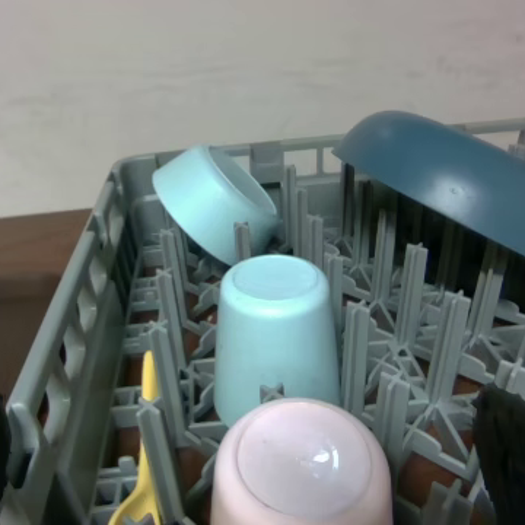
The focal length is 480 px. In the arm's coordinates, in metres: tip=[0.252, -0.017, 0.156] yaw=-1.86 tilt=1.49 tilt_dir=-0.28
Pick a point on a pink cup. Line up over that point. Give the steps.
Pink cup: at (302, 465)
Going straight down, the gripper lands: below the image
Gap right in the image ≈ 0.017 m
Gap up in the image ≈ 0.035 m
Image right, in the arm's axes = (cos(yaw), sin(yaw)) = (cos(-1.86), sin(-1.86)) = (-0.285, -0.958)
Image up, in the arm's axes = (-sin(yaw), cos(yaw)) = (0.958, -0.285)
Move = gap right × image right + gap up × image up = 0.017 × (-0.285, -0.958) + 0.035 × (0.958, -0.285) = (0.029, -0.026) m
New position = tip + move = (0.252, -0.017) + (0.029, -0.026) = (0.281, -0.043) m
Distance to move = √(0.029² + (-0.026)²) = 0.039 m
Lined up to begin with (within 0.02 m)? 0.039 ≥ 0.02, so no
